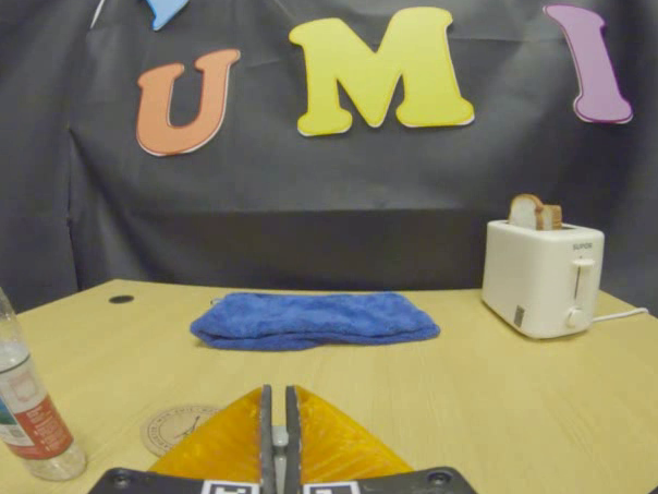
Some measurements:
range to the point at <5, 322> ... 13.9 cm.
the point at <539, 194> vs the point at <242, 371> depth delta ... 19.7 cm.
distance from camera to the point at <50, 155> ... 75.9 cm.
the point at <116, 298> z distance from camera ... 64.3 cm.
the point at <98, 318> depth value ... 51.4 cm.
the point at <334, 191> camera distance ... 69.1 cm.
